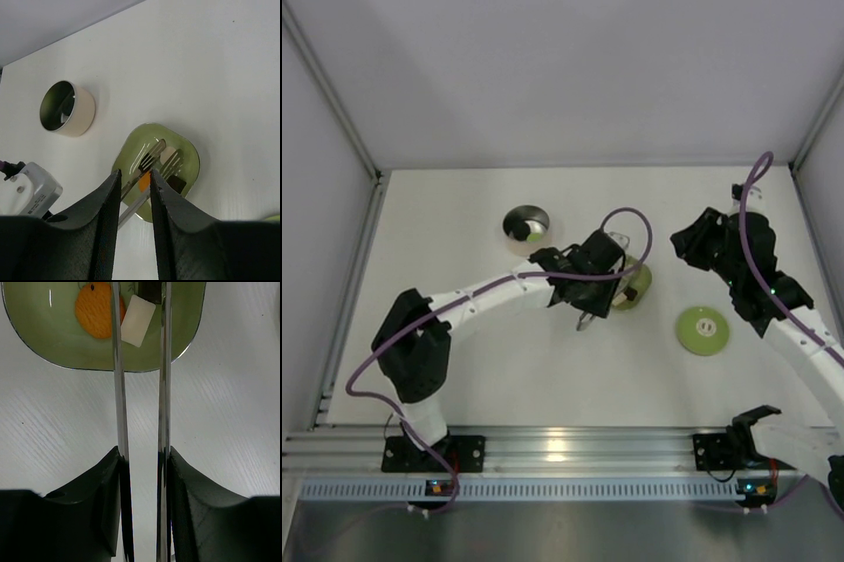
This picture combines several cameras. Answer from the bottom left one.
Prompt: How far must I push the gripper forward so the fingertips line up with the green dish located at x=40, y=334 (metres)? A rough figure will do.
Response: Around 0.08m.

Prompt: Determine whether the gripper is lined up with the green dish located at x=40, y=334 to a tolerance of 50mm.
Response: Nope.

